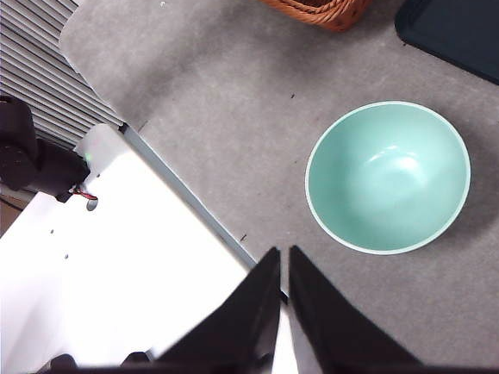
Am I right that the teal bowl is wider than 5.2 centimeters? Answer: Yes.
